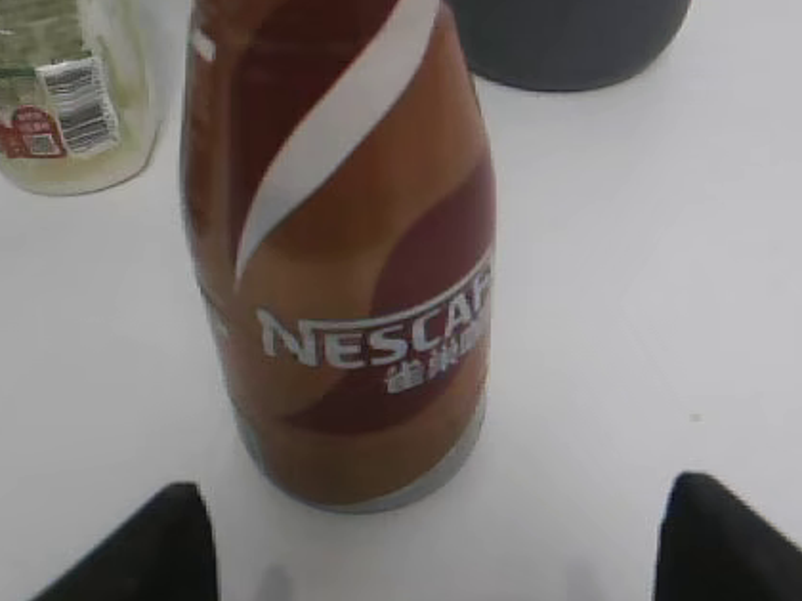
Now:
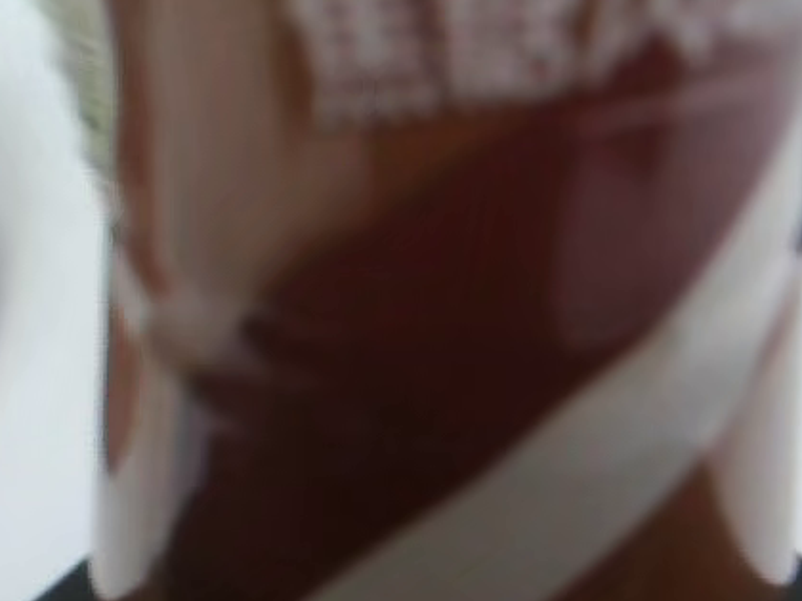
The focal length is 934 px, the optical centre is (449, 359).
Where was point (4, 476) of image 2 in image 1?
out of view
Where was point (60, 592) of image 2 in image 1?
on the gripper
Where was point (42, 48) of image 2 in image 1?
out of view
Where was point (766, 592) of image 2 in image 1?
on the gripper
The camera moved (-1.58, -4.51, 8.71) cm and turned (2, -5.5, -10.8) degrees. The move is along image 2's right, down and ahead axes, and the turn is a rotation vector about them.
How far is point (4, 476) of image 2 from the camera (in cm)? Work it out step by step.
Match in image 1: out of view, so can't triangulate
Estimated depth ≈ 16.7 cm
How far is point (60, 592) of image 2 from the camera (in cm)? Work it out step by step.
Match in image 1: it moves with the camera, so can't triangulate
Estimated depth ≈ 9.0 cm
